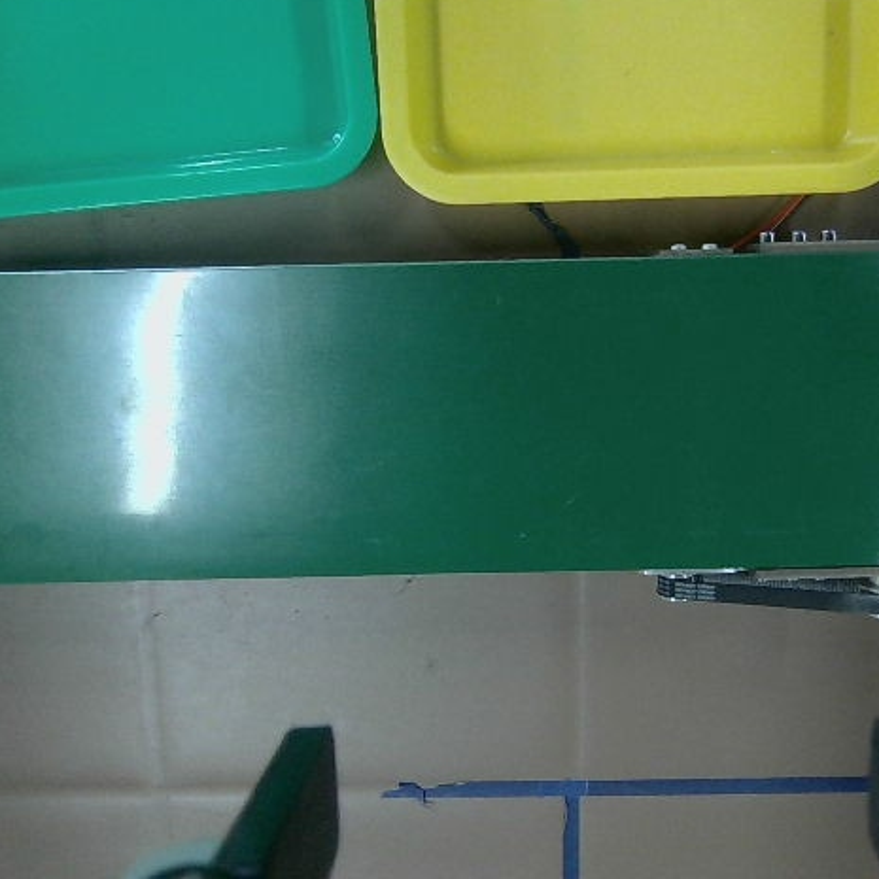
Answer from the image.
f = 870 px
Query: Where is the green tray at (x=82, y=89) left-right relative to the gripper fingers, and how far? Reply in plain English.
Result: Best guess: 247 millimeters left.
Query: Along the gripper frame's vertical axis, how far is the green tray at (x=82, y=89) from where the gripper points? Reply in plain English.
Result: Move 204 millimeters up.
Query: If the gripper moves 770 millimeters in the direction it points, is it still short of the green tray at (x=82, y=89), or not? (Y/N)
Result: N
